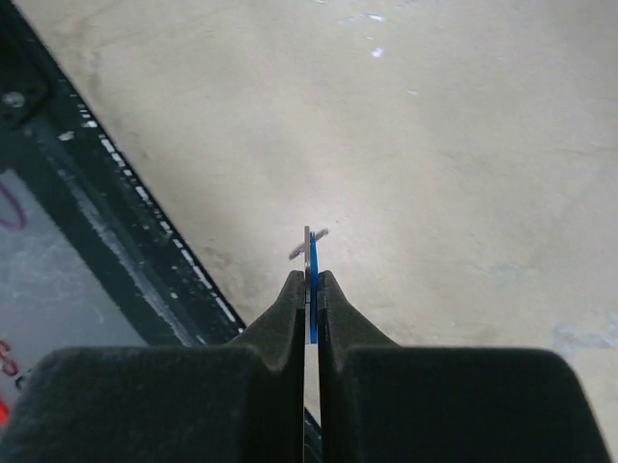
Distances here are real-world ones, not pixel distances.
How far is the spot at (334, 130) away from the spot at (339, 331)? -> That's roughly 23.0 centimeters.
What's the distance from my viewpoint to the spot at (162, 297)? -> I'd estimate 38.1 centimeters.
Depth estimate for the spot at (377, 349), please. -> About 3.4 centimeters from the camera.
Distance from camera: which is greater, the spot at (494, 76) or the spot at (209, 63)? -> I think the spot at (209, 63).
